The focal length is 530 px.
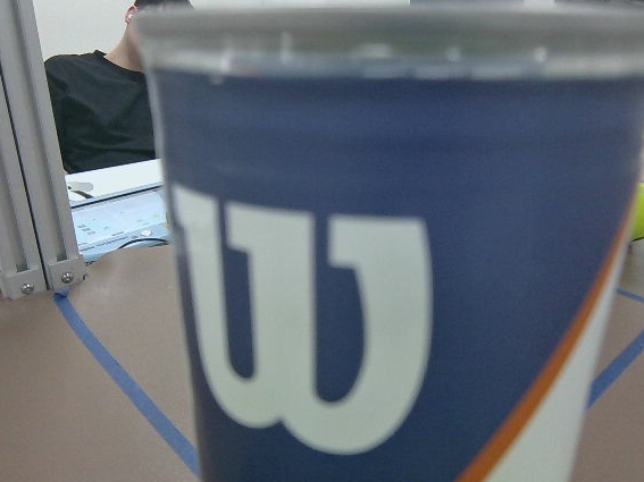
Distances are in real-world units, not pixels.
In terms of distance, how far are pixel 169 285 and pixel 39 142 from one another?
0.521 feet

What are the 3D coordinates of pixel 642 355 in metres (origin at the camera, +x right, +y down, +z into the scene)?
(0.243, 0.087, 0.398)

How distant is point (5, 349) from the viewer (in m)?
0.39

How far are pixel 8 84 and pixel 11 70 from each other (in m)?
0.01

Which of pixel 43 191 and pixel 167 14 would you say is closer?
pixel 167 14

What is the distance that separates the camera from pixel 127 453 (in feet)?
0.99

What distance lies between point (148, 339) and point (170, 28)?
0.943 ft

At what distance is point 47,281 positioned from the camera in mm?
458

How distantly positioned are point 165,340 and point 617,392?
0.33 metres

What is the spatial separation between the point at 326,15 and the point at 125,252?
0.45 meters

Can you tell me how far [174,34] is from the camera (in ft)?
0.55

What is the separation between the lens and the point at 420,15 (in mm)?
144

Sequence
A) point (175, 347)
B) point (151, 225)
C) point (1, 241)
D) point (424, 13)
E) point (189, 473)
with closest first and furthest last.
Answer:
point (424, 13) < point (189, 473) < point (175, 347) < point (1, 241) < point (151, 225)

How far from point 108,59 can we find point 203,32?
1351 mm

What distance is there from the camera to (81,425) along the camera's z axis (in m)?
0.32

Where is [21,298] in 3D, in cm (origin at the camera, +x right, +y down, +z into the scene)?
(-25.4, 4.9, 44.3)

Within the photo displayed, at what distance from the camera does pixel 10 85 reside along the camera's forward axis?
394mm

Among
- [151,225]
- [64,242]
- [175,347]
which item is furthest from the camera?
[151,225]

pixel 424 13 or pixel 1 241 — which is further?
pixel 1 241

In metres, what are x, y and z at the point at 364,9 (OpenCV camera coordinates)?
(0.011, -0.061, 0.141)

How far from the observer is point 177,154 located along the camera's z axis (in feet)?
0.54

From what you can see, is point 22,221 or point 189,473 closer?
point 189,473

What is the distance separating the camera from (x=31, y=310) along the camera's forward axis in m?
0.43
